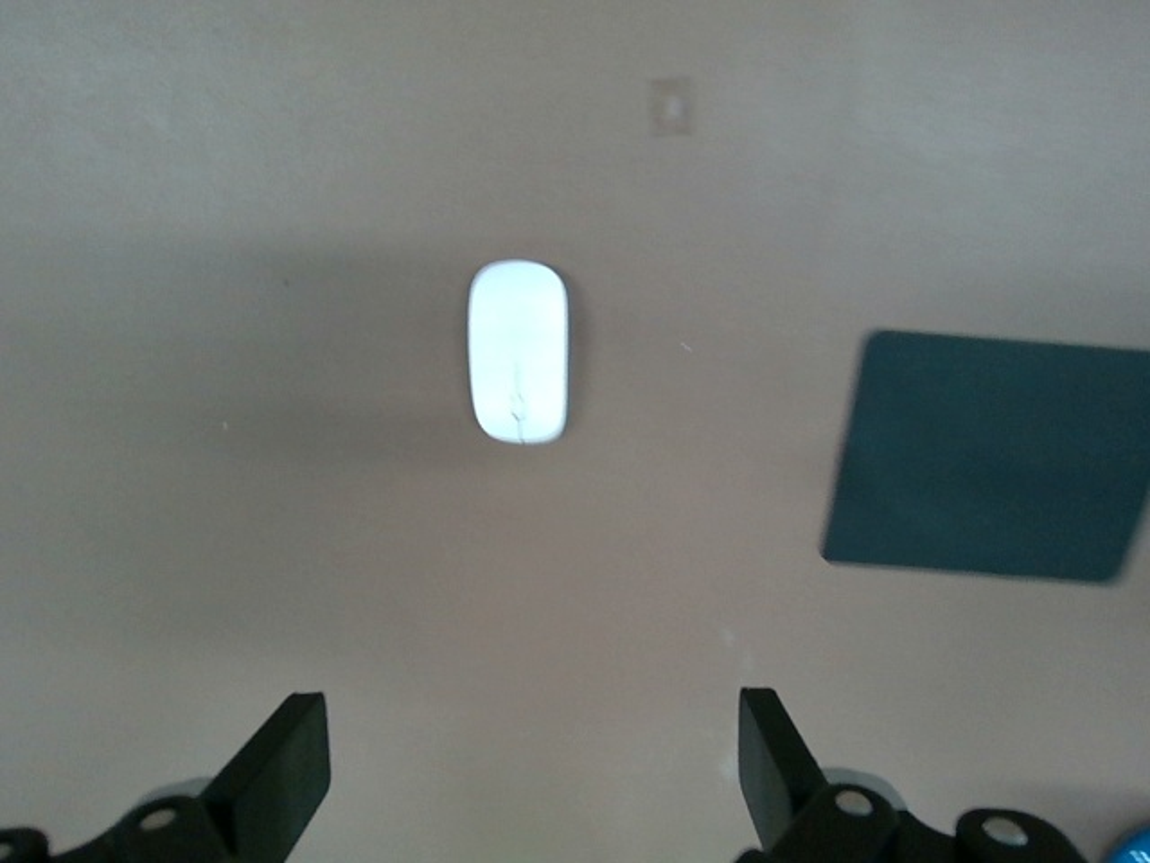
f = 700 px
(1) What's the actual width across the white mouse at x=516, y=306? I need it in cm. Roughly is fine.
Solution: 6 centimetres
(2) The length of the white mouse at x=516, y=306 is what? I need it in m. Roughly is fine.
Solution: 0.11 metres
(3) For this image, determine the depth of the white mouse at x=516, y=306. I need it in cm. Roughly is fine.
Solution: 42 centimetres
